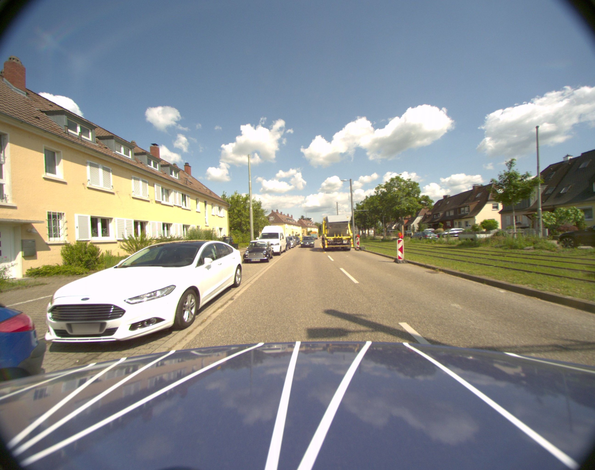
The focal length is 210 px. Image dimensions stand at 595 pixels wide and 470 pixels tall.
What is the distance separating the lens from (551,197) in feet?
83.2

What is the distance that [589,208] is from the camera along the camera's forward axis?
70.9 ft

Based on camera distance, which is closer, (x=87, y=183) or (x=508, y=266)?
(x=508, y=266)

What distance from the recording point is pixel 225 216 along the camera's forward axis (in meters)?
28.8

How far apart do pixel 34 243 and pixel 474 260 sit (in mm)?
20473

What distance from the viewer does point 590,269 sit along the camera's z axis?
7833 mm

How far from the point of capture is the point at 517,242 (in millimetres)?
13851

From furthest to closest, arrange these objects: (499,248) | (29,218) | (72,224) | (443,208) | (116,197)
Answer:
(443,208) > (499,248) > (116,197) > (72,224) > (29,218)

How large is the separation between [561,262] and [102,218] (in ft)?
75.8

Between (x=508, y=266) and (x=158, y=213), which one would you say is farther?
(x=158, y=213)

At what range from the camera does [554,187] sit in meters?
25.8

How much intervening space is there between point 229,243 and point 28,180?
12.6 m

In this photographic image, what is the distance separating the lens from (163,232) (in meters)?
16.8

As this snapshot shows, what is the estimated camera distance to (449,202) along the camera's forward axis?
49.8 meters

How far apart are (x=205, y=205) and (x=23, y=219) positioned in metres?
15.7

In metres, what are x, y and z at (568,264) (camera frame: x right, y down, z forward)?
(11.44, 1.15, 8.86)

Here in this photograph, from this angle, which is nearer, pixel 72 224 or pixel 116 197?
pixel 72 224

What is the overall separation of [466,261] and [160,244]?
18547mm

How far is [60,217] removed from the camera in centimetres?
985

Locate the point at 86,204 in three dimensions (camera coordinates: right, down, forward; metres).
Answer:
(-11.06, -1.71, 10.87)

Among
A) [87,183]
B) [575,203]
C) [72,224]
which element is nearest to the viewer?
[72,224]

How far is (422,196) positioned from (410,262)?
28.4m

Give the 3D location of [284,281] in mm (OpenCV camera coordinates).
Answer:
(-511, 1618, 7647)
